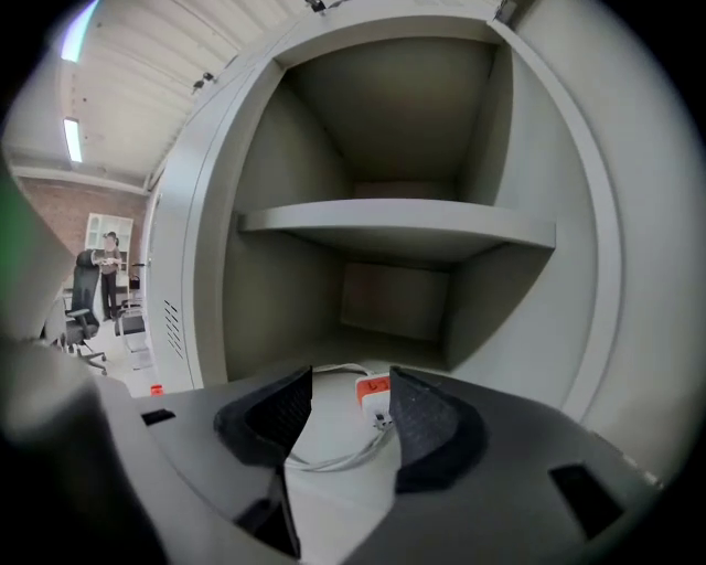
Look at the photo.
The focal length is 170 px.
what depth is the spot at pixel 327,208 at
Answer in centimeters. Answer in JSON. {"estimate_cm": 11.6}
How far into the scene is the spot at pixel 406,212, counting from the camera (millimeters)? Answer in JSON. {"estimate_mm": 100}
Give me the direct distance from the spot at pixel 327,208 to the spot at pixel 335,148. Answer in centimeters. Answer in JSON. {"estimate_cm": 31.9}
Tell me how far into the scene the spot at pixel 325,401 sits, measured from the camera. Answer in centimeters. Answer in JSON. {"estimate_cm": 17.7}
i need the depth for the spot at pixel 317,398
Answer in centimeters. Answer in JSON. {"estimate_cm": 17.8}
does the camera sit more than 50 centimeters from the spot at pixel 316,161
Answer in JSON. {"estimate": false}
